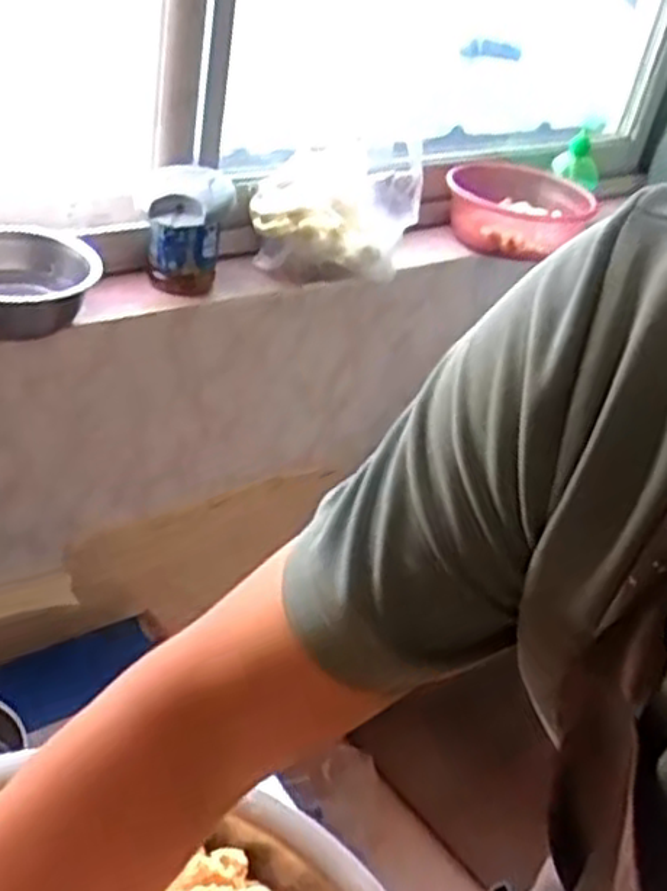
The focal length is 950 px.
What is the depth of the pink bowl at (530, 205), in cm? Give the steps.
Endpoints: (446, 185), (598, 212)
True size: about 24.0 cm
Size in pixels = sqrt((598 - 446)^2 + (212 - 185)^2) = 154 px
Depth = focal length * true size / size in pixels = 950 * 24.0 / 154 = 148.1 cm
